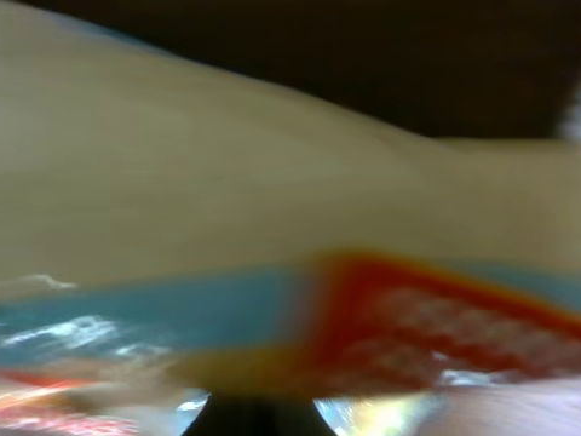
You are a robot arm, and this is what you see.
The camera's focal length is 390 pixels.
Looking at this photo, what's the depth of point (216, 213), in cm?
8 cm
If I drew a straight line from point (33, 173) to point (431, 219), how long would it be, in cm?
8 cm
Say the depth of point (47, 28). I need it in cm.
6 cm
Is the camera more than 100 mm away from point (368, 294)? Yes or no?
No
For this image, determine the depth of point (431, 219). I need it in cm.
7 cm
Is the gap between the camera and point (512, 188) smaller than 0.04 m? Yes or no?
No
